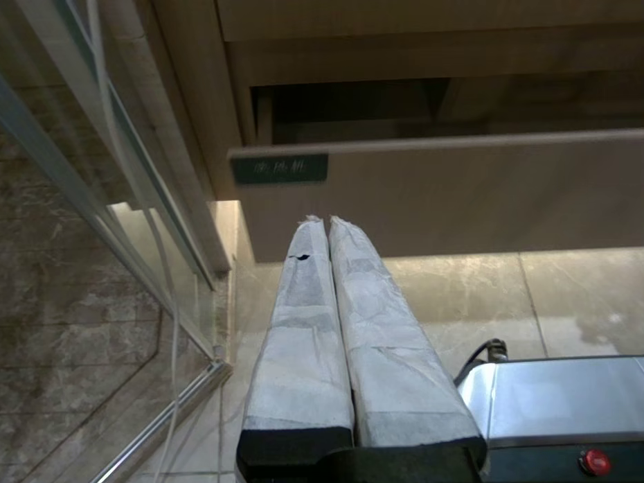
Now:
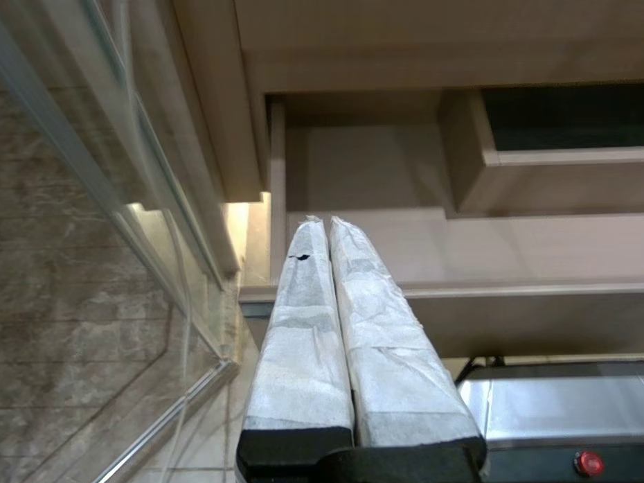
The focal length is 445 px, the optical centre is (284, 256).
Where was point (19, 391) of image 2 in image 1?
[7, 397]
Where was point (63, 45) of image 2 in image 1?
[26, 33]
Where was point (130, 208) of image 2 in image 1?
[111, 209]
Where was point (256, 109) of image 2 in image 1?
[242, 104]
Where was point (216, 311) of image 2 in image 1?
[207, 311]
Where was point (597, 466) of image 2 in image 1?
[603, 464]
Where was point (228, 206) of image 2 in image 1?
[217, 205]
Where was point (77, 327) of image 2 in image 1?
[66, 330]
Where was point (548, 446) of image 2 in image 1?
[549, 445]
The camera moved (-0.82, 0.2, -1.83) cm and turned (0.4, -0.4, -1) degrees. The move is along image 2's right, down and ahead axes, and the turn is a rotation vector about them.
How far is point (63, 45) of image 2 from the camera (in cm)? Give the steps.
In image 1: (26, 33)
Lens distortion: small
With the camera's turn undone = (26, 33) rotated by (-0.4, 0.4, 1) degrees = (35, 33)
Disparity in x = 35 - 63 = -28 px
Pixels from centre = 35 - 284 = -249 px
Depth = (focal length * move right - pixels from centre * move ahead) / disparity = (445 * (-0.82) - (-249) * (-1.83)) / (-28) = (-364.9 - 455.67) / (-28) = -820.57 / (-28) = 29.3 cm
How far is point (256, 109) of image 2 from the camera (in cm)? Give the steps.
In image 1: (242, 104)
Lens distortion: small
With the camera's turn undone = (242, 104) rotated by (-0.4, 0.4, 1) degrees = (248, 107)
Disparity in x = 248 - 256 = -8 px, too small to triangulate
Depth ≈ 55.3 cm
